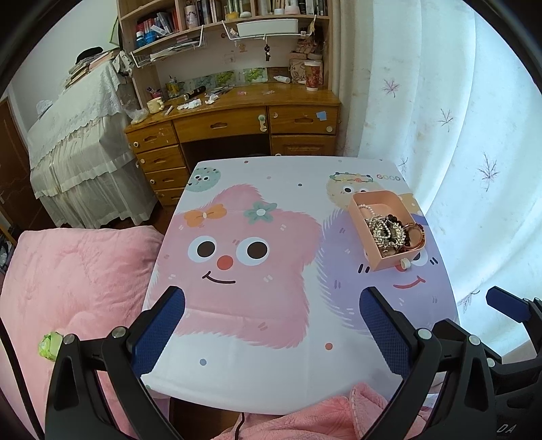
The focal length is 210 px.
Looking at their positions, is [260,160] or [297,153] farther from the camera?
[297,153]

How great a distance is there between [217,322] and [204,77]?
4.922ft

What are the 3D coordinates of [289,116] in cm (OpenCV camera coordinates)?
(9.2, -53.3, 87.8)

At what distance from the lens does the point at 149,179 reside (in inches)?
46.56

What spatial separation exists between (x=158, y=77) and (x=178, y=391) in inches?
68.42

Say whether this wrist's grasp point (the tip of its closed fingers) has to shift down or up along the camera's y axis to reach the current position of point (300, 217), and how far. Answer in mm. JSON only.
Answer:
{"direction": "up", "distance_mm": 61}

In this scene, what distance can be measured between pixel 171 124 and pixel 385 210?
1.040 metres

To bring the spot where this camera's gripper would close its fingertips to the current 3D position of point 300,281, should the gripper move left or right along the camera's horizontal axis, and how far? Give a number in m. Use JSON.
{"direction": "right", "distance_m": 0.056}

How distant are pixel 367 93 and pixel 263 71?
0.875 m

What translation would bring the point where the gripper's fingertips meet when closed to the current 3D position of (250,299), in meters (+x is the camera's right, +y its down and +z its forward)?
(-0.034, 0.091, 0.231)

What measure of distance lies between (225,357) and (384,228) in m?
0.396

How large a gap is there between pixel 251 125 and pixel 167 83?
81.2 centimetres

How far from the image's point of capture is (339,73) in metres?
0.775

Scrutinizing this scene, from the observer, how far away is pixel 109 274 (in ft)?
1.775

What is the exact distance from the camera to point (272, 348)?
0.994ft

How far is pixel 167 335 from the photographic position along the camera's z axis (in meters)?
0.085

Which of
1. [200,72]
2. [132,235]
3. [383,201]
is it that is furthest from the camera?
[200,72]

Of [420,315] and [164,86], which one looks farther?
[164,86]

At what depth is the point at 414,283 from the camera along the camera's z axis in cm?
34.1

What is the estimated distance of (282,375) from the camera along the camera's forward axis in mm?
273

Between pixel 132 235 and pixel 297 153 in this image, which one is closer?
pixel 132 235

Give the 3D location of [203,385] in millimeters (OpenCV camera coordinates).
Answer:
(-112, 261, 264)

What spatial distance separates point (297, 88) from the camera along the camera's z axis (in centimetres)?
96.9

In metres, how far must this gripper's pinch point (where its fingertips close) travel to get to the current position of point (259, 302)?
0.245

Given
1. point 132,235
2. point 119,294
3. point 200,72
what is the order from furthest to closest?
point 200,72
point 132,235
point 119,294

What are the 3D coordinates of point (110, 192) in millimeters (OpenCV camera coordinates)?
(-1112, -260, 1122)

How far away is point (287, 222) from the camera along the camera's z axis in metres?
0.464
